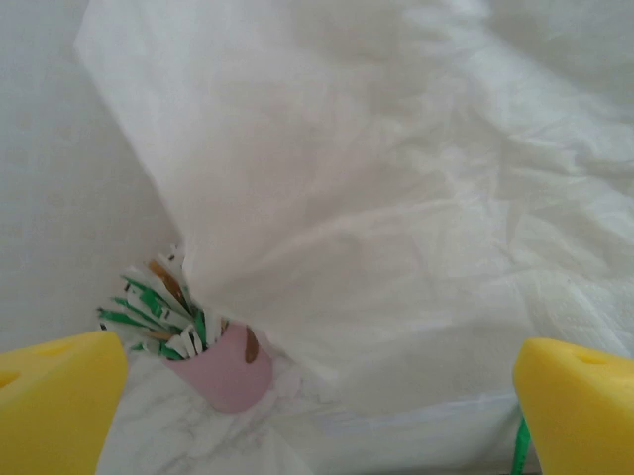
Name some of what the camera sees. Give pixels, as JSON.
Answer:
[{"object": "napkin", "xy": [396, 198]}]

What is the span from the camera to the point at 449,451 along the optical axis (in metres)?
0.32

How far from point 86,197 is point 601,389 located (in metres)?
0.63

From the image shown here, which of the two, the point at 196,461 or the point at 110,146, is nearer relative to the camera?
the point at 196,461

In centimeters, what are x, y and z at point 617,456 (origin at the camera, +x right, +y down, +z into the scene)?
(5.0, 3.7, 6.4)

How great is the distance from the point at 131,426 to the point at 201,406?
4.28 inches

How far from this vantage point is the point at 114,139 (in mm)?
562

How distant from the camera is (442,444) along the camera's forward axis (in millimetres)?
306

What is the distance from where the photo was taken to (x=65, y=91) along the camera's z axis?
49.5 centimetres

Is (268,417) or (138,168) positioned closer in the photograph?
(268,417)

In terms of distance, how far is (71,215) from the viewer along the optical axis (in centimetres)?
55.3

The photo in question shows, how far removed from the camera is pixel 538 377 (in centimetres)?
8.5

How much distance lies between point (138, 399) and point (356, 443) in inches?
16.98

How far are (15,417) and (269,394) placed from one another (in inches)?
20.32

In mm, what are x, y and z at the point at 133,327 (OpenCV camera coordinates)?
(-193, 96, 407)

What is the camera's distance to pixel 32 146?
48.7 centimetres

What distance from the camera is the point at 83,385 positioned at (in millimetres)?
80

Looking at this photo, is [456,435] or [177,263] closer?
[456,435]
